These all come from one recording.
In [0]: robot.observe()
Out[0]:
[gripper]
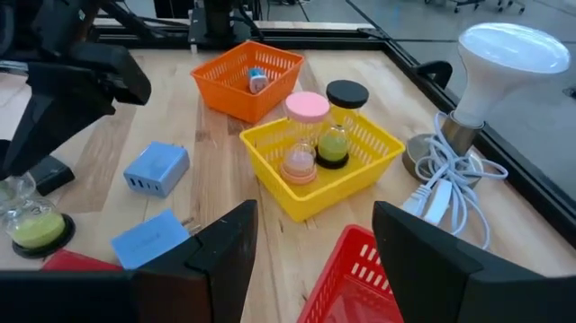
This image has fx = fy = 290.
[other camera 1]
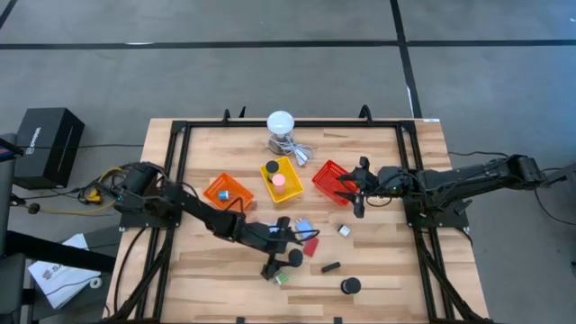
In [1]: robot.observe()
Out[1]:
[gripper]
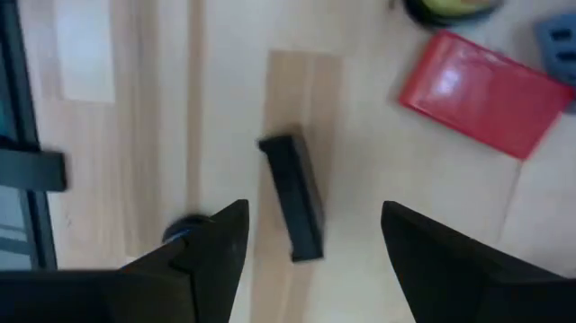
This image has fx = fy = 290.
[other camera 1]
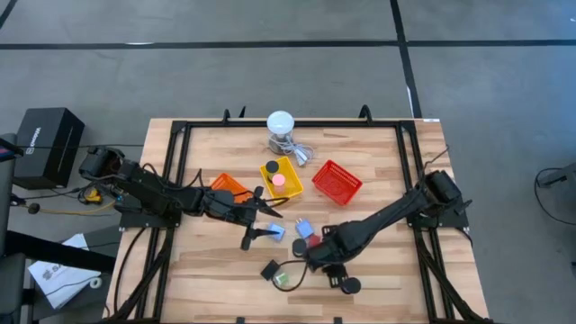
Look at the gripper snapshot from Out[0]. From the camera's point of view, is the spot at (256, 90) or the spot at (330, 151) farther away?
the spot at (256, 90)
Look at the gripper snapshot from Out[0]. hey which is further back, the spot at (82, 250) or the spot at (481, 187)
The spot at (481, 187) is more distant.
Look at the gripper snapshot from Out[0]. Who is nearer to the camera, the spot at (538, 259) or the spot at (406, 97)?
That's the spot at (538, 259).
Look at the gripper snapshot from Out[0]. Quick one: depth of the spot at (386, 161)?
0.311 m.
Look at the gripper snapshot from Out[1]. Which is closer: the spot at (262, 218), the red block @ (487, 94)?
Going with the red block @ (487, 94).
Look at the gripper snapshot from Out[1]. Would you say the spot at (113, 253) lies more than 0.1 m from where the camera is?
Yes.
